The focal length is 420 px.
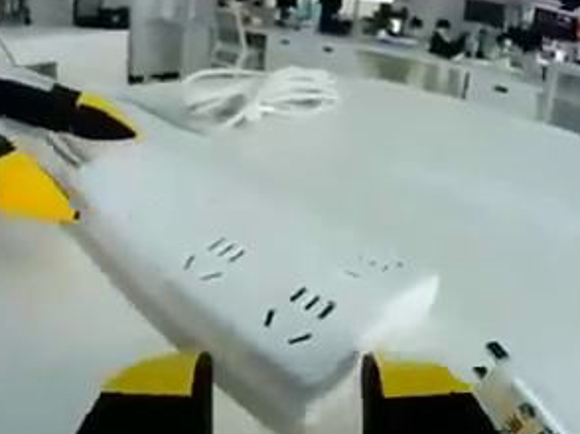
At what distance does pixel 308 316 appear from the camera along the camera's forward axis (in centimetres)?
14.1

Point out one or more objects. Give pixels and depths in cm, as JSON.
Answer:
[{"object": "small white tube", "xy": [527, 415], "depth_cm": 9.5}, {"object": "power strip", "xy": [251, 287], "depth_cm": 15.3}]

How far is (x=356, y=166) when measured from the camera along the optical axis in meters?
0.375

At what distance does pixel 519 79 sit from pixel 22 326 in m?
2.568

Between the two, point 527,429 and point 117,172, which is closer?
point 527,429

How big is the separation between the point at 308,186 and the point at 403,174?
0.327 feet

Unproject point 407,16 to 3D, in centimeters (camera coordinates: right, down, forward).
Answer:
(156.1, -260.4, 488.5)

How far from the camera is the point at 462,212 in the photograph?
1.008ft

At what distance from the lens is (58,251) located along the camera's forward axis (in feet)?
0.665

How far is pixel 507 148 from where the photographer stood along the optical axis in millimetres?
504

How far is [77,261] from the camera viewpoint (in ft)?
0.653

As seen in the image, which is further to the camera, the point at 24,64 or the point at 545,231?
the point at 24,64

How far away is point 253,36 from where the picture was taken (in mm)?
3084

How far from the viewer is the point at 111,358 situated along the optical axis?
5.82 inches

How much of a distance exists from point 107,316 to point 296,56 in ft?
9.136

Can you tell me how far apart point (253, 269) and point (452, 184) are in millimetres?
258

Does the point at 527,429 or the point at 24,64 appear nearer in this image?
the point at 527,429

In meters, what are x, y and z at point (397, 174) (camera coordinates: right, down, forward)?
(0.097, -0.037, 0.366)
